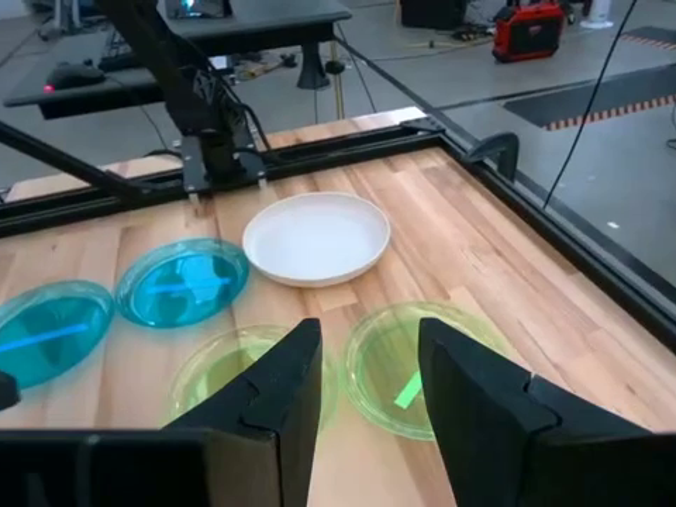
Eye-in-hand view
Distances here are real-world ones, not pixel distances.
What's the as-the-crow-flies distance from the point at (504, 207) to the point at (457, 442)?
59 cm
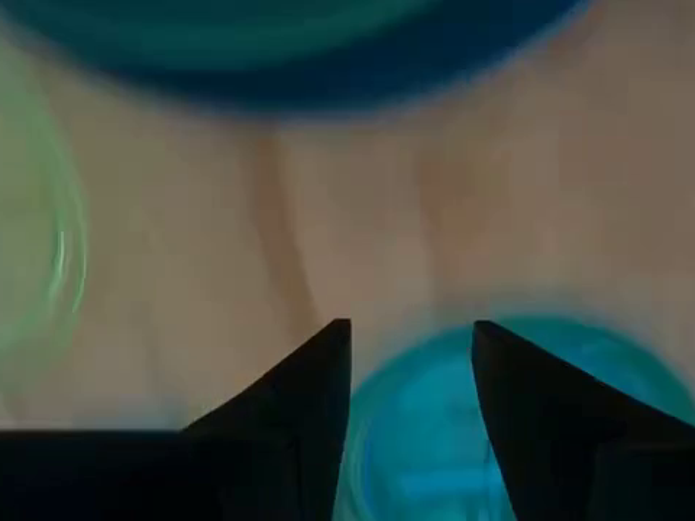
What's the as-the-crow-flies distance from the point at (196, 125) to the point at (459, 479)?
18 cm
